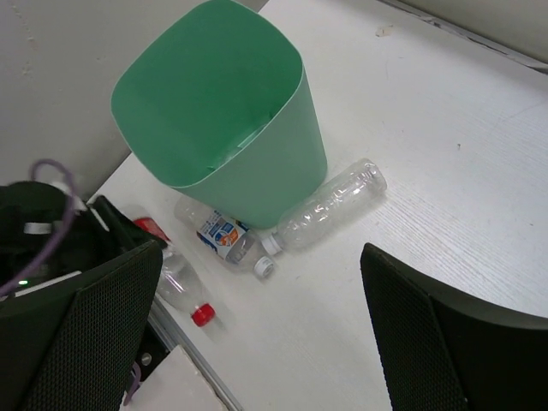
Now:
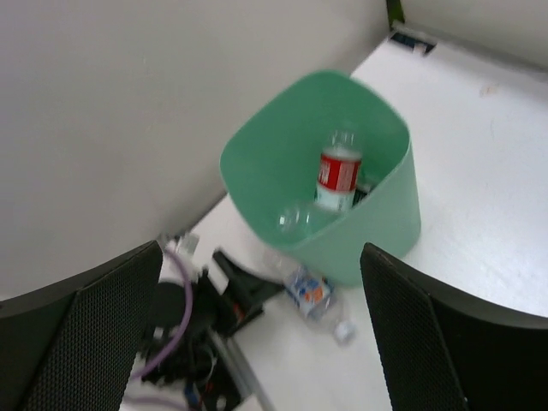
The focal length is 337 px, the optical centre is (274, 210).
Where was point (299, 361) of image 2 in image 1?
[220, 304]
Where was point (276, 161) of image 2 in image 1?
[178, 103]
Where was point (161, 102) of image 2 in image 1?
[34, 38]
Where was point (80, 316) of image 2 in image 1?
on the gripper
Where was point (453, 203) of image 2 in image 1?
[354, 140]
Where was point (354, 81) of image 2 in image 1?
[252, 11]
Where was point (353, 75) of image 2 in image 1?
[257, 15]
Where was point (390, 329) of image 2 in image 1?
on the gripper
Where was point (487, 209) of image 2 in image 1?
[383, 143]
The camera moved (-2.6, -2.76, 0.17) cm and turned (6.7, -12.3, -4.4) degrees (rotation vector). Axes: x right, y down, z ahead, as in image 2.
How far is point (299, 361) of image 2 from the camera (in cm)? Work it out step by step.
Match in image 1: (220, 304)
Lens distortion: small
Corrected for the turn = (220, 304) rotated by (-6.7, 12.3, 4.4) degrees = (283, 345)
Shift in x = 283 − 299 = -16 px
Pixels from centre = 283 − 274 = 9 px
Depth = (focal length × move right − pixels from centre × move ahead) / shift = (337 × (-2.6) − 9 × 0.17) / (-16) = (-876.2 − 1.53) / (-16) = -877.73 / (-16) = 54.9 cm
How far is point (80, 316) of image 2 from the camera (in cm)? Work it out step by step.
Match in image 1: it moves with the camera, so can't triangulate
Depth by eye ≈ 8.8 cm
